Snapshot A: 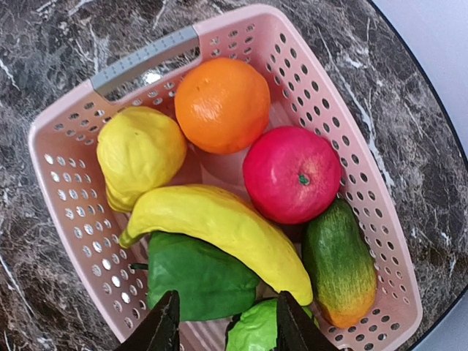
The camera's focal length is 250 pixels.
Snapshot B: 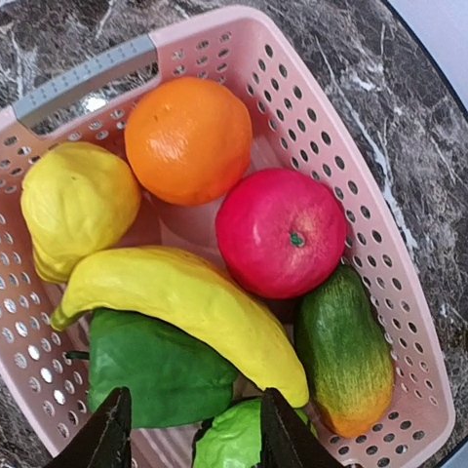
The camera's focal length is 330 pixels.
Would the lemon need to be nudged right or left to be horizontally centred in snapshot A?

Right.

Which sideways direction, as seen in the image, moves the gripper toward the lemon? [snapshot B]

Left.

